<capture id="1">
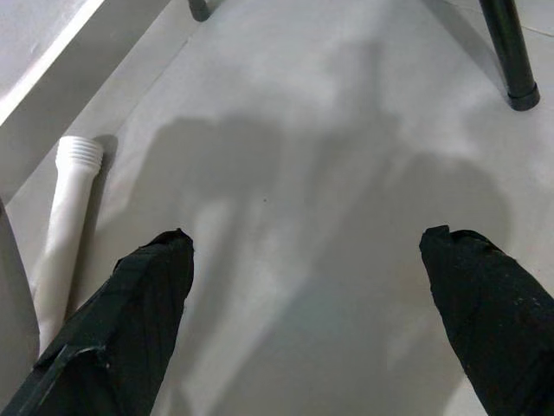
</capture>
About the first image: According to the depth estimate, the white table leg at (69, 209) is 46.5 cm from the camera.
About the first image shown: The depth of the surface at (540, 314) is 6.2 cm.
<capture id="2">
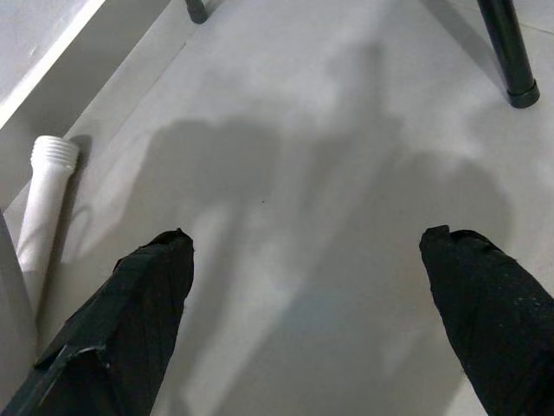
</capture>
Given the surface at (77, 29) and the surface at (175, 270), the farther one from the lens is the surface at (77, 29).
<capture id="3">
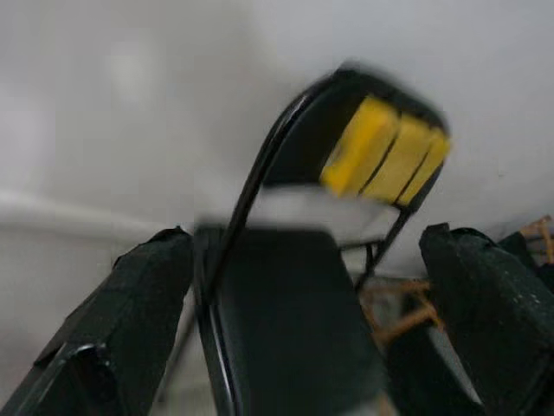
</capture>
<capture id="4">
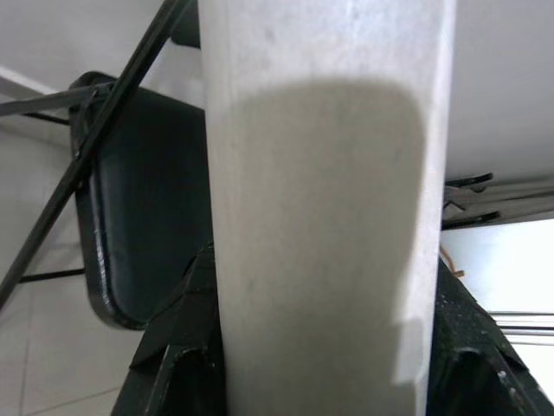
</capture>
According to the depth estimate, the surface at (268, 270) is 5.6 cm from the camera.
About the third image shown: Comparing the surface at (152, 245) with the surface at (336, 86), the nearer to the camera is the surface at (152, 245).
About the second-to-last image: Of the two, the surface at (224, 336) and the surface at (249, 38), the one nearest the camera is the surface at (249, 38).
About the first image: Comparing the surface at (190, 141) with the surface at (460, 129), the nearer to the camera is the surface at (460, 129).
